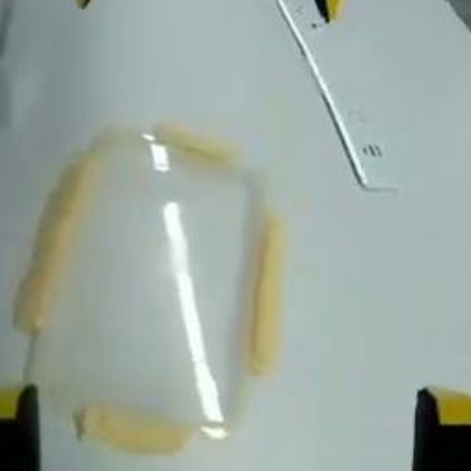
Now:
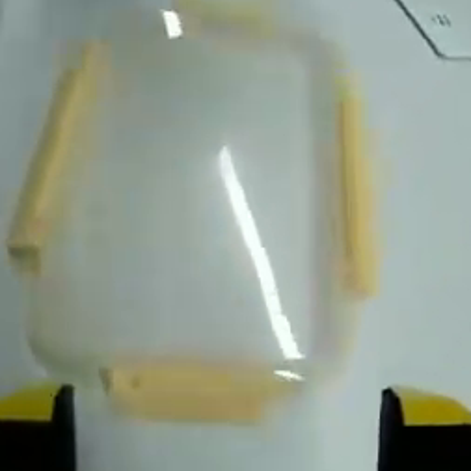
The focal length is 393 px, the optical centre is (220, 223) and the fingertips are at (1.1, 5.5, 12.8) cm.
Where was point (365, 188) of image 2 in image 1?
[276, 297]
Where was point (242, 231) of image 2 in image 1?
[185, 319]
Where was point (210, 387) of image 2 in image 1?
[152, 428]
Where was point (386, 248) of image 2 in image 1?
[284, 343]
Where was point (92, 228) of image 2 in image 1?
[79, 307]
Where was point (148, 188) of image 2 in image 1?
[122, 281]
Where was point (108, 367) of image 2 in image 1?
[82, 409]
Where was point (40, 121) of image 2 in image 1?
[42, 216]
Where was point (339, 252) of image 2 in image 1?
[247, 344]
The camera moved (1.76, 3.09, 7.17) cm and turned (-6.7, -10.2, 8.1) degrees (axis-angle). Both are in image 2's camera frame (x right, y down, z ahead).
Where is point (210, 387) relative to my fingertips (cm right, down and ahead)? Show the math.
Same point in image 1: (152, 428)
Lens distortion: too large to triangulate
Depth by eye ≈ 14.9 cm
Right of the camera ≈ -0.4 cm
Down from the camera ≈ 6.6 cm
Offset = (right, down, depth) - fingertips = (-0.4, 6.6, 14.9) - (1.1, 5.5, 12.8) = (-1.5, 1.1, 2.1) cm
If I closed now, would that point be between the fingertips? no
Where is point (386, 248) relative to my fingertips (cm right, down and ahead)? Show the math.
Same point in image 1: (284, 343)
Lens distortion: too large to triangulate
Depth by eye ≈ 18.2 cm
Right of the camera ≈ 8.2 cm
Down from the camera ≈ 1.3 cm
Offset = (right, down, depth) - fingertips = (8.2, 1.3, 18.2) - (1.1, 5.5, 12.8) = (7.1, -4.2, 5.4) cm
If I closed now, would that point be between the fingertips? no
